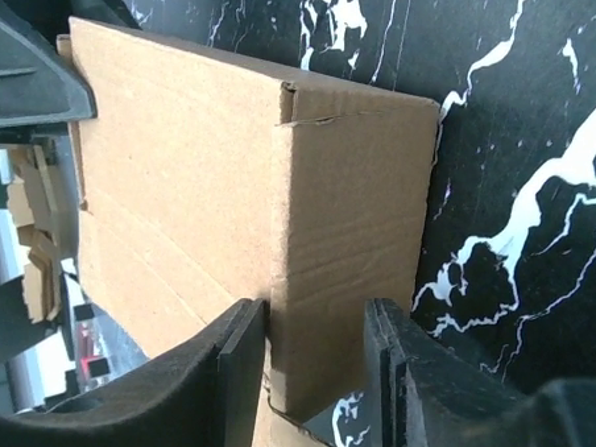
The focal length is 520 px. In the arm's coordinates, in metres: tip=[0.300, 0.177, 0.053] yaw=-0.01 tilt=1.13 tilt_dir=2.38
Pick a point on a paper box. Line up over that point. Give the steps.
Paper box: pixel (244, 178)
Spot straight below the gripper: (313, 308)
Gap right in the image ≈ -0.011 m
Gap up in the image ≈ 0.037 m
Image right, in the arm's axes = (cos(yaw), sin(yaw)) = (cos(-0.01), sin(-0.01)) = (1.000, -0.010)
Image up, in the arm's axes = (-sin(yaw), cos(yaw)) = (0.010, 1.000)
Move = gap right * image right + gap up * image up = -0.011 * (1.000, -0.010) + 0.037 * (0.010, 1.000) = (-0.011, 0.037) m
Goal = tip + move = (0.300, 0.177) + (-0.011, 0.037) = (0.289, 0.214) m
Distance to move = sqrt((-0.011)^2 + 0.037^2) = 0.039 m
Already lined up (within 0.02 m)? 0.039 >= 0.02, so no
